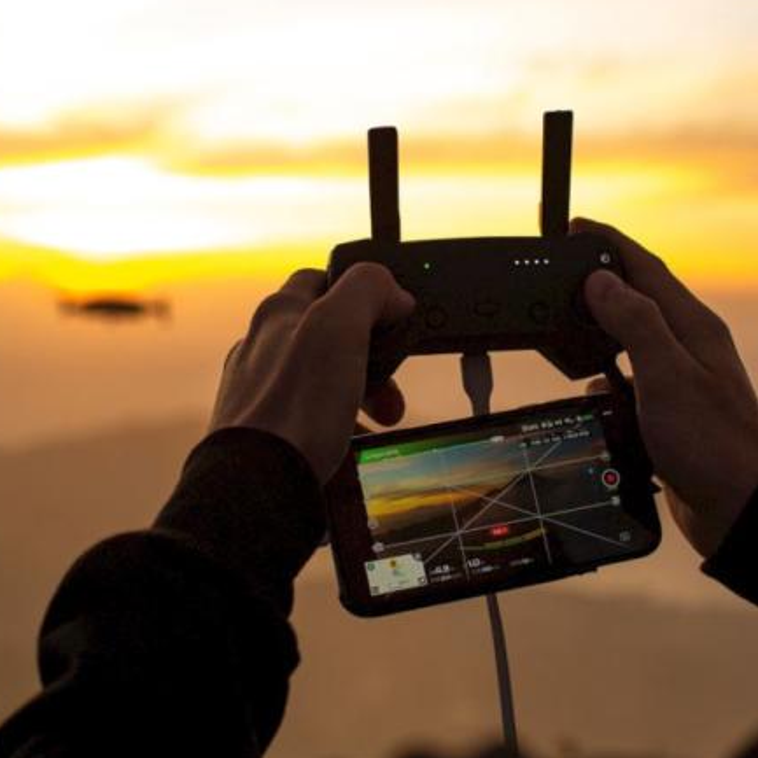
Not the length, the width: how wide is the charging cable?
Maybe 0.3 centimetres.
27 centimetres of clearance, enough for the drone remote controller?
Yes.
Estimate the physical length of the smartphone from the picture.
About 15.3 centimetres, I think.
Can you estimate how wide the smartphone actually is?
That'd be about 8.1 centimetres.
